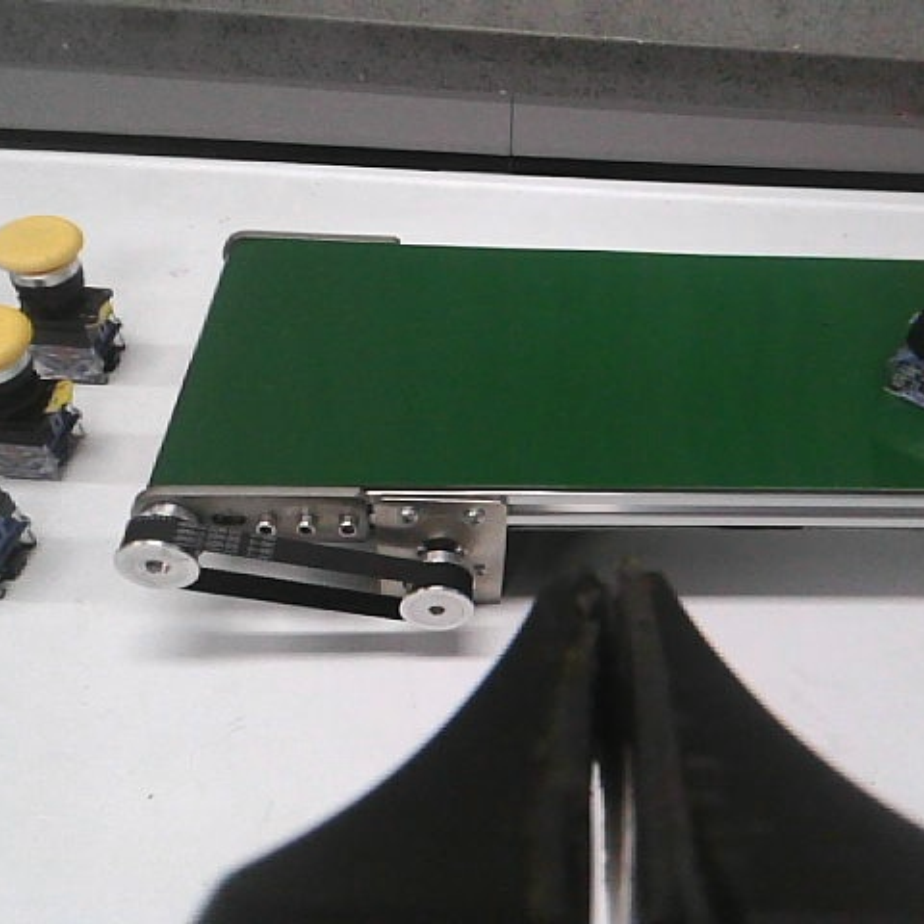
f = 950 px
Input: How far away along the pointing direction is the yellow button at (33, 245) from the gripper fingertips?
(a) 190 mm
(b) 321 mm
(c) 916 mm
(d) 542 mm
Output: b
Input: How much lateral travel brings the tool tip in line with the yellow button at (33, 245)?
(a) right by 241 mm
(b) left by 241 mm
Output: b
